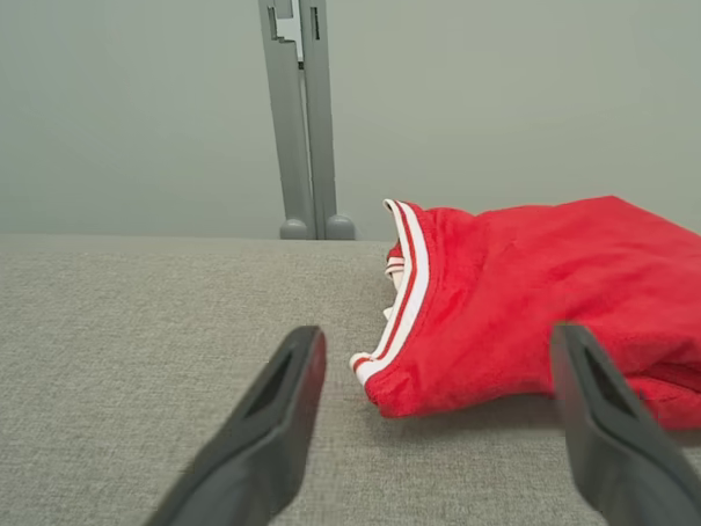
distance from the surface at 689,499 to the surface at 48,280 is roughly 0.418 meters
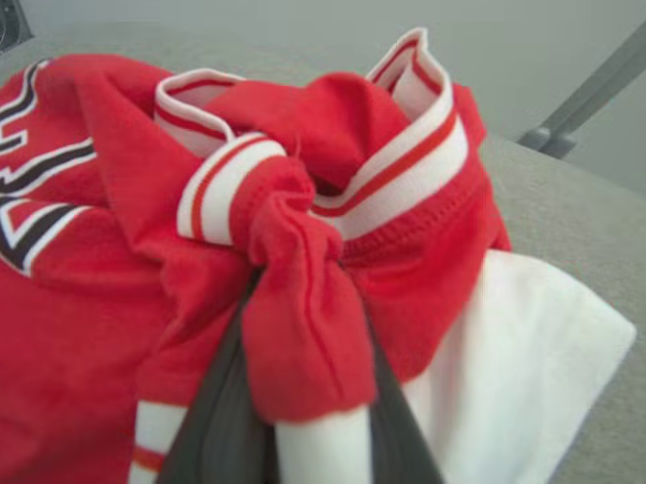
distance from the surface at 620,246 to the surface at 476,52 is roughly 0.397 meters
